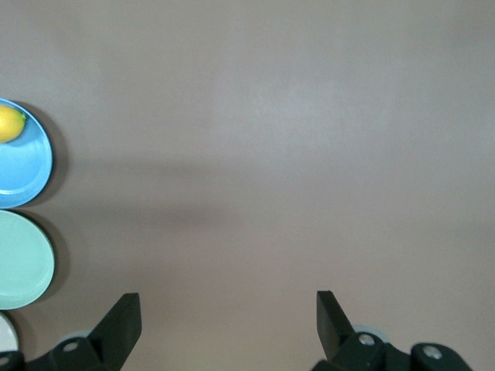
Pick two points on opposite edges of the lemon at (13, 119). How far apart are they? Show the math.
Real span ≈ 5.6 cm
Endpoints: (13, 107), (13, 140)
Span in the image = 140 - 107 = 33 px
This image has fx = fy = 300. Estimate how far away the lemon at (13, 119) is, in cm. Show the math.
Distance = focal length × real span / span in the image = 300 × 5.6 / 33 = 50.9 cm
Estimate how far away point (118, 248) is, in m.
0.59
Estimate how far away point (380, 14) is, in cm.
52.9
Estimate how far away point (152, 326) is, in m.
0.62
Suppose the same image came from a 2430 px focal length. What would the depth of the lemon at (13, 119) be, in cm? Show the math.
Distance = focal length × real span / span in the image = 2430 × 5.6 / 33 = 412.4 cm
